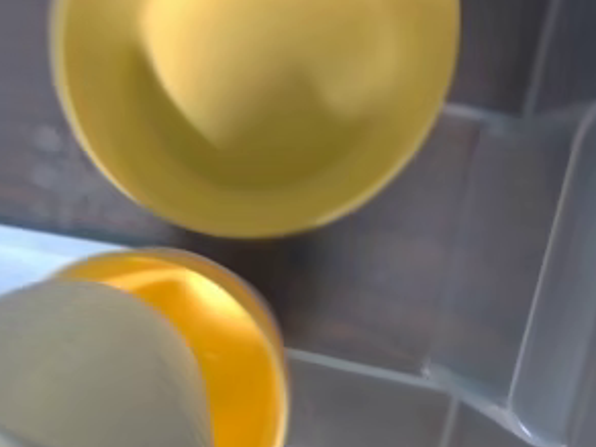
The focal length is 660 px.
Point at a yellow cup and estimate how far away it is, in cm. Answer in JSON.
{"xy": [252, 68], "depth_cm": 22.8}
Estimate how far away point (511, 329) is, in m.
0.258
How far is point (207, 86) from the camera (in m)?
0.229
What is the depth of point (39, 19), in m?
0.268
